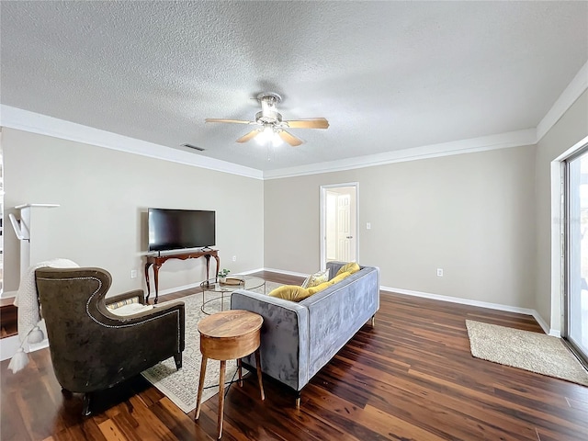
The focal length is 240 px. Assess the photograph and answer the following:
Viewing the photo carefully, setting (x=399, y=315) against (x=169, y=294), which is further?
(x=169, y=294)

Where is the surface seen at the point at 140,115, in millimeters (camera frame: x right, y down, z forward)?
(-1862, -1273, 2912)

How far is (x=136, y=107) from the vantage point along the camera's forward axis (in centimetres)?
270

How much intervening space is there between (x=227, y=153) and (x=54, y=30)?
2954 millimetres

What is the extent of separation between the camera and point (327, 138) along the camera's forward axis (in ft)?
12.1

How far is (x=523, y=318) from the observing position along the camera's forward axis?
3.17 metres

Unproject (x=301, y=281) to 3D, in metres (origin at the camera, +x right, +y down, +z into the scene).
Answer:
(0.17, 1.30, 5.11)

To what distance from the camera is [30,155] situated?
2.88 m

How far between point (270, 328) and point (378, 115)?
8.55 feet

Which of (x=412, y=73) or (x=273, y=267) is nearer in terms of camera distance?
(x=412, y=73)

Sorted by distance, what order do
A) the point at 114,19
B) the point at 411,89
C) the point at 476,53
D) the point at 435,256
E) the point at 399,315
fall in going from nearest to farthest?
the point at 114,19 → the point at 476,53 → the point at 411,89 → the point at 399,315 → the point at 435,256

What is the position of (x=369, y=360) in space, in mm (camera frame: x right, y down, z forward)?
(714, 1320, 2268)

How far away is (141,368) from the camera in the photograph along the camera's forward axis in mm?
1837

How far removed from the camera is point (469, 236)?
3.71 m

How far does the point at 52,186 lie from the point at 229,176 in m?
2.82

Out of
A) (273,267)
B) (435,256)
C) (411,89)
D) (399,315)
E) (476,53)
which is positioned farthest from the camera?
(273,267)

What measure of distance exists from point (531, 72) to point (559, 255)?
1.98 meters

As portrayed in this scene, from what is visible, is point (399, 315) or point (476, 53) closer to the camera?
point (476, 53)

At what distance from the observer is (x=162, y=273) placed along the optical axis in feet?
13.5

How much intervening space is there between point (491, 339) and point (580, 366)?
617 millimetres

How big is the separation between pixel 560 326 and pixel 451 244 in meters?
1.49

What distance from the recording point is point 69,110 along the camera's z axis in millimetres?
2791

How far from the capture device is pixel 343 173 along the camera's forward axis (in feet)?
16.2
